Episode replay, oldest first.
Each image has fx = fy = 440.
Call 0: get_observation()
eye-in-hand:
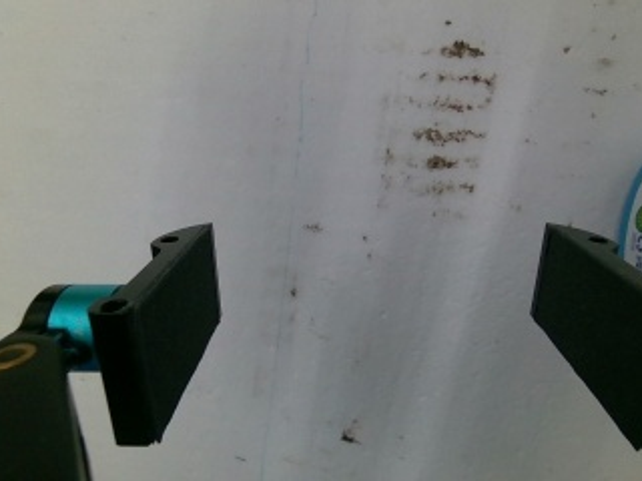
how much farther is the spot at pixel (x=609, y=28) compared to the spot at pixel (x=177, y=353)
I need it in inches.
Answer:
Approximately 3.0 in
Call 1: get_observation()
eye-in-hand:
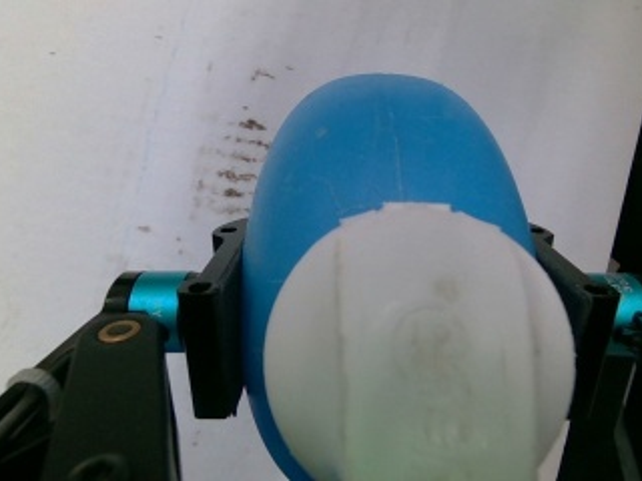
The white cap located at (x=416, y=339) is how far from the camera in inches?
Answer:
Approximately 2.2 in
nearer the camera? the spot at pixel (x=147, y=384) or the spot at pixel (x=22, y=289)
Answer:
The spot at pixel (x=147, y=384)
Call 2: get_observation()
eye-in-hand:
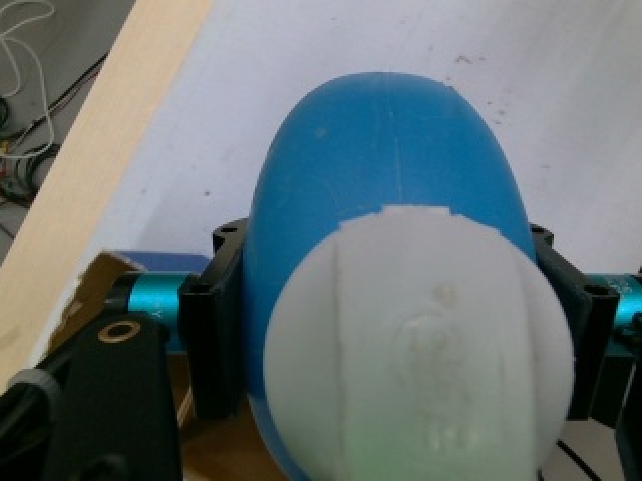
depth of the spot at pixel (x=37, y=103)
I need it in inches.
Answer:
Approximately 49.0 in
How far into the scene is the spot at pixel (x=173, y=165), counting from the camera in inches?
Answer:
Approximately 18.3 in
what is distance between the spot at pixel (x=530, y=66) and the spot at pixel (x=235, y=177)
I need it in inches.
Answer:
Approximately 12.4 in
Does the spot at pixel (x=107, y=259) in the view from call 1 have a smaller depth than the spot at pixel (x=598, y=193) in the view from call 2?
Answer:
Yes
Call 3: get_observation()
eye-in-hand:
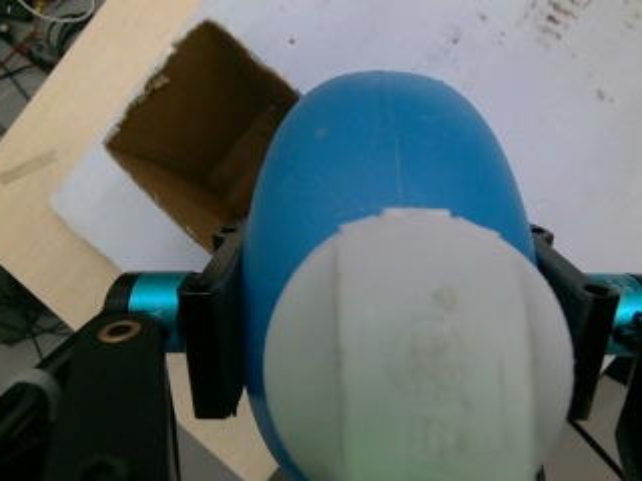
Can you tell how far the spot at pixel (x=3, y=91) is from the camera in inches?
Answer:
Approximately 47.3 in
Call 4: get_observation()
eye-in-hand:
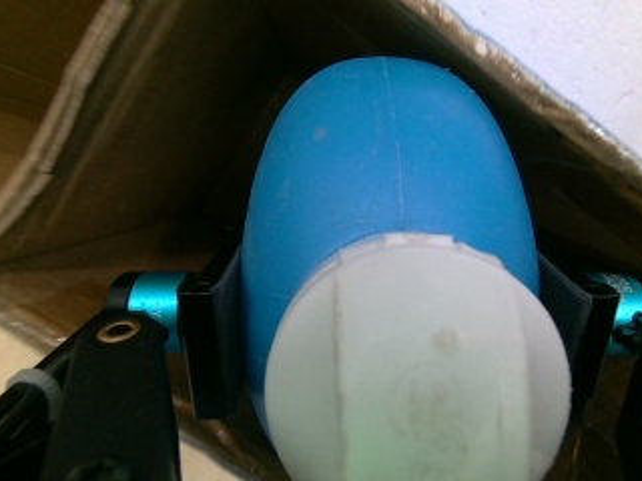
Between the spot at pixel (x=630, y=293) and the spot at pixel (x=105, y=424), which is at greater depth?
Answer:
The spot at pixel (x=630, y=293)
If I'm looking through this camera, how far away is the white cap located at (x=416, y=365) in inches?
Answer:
Approximately 2.2 in
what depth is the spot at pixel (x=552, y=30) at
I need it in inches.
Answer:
Approximately 9.0 in
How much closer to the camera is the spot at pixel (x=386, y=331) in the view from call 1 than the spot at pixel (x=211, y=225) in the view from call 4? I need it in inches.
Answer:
7.3 in
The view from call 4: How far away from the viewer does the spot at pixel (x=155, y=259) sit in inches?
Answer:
Approximately 6.3 in
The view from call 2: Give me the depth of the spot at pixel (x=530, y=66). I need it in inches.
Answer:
Approximately 16.5 in
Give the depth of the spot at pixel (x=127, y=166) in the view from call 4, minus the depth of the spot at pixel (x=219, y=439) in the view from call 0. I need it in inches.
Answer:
-3.6 in
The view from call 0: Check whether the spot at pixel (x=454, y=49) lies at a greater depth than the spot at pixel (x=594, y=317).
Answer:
Yes
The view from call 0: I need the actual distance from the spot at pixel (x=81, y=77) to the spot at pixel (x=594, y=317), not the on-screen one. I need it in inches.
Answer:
Approximately 8.9 in
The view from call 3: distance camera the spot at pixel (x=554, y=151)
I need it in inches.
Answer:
Approximately 15.0 in
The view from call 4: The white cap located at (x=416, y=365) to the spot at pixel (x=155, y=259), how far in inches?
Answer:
Approximately 5.0 in
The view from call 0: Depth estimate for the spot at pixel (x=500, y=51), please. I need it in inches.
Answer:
Approximately 6.7 in
